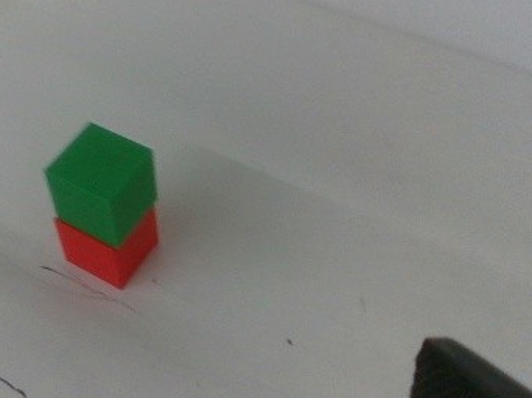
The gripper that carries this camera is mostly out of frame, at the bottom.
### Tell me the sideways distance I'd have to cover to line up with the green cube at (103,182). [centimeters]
The horizontal offset in the image from the tool tip to the green cube at (103,182) is 4.3 cm to the left.

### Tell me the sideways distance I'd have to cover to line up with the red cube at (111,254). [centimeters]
The horizontal offset in the image from the tool tip to the red cube at (111,254) is 4.2 cm to the left.

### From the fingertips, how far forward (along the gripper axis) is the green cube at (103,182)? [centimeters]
Along the tool axis, the green cube at (103,182) sits beyond the tool tip by 28.1 cm.

